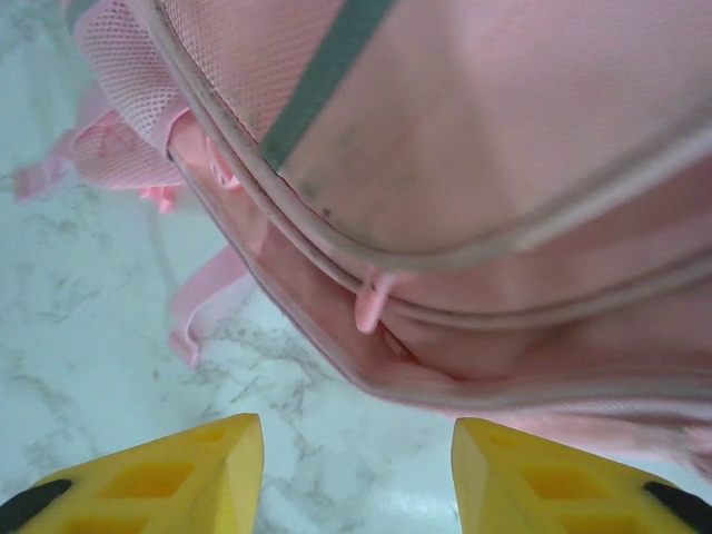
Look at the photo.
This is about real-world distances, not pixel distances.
Query: What's the as-the-crow-flies distance from pixel (275, 433) to pixel (181, 451)?
Result: 17.1 centimeters
Query: If you measured from the camera, would pixel (16, 296) or pixel (424, 485) be closer?
Result: Pixel (424, 485) sits closer.
Query: Distance of pixel (200, 308) from camera < 50 centimeters?
Result: Yep
Query: How far from the camera would you say pixel (121, 448) is?
Result: Roughly 29.4 centimeters.
Query: From where this photo was taken, how far away is pixel (181, 451)?
Result: About 7.4 centimeters from the camera.
Query: Let me know the depth of pixel (376, 407).
Result: Depth: 20.7 centimeters.
Query: Say how far pixel (424, 485) is from pixel (121, 448).
Result: Approximately 21.5 centimeters.
Query: How far from the camera would you say pixel (275, 433) is?
Result: Maybe 23.4 centimeters.
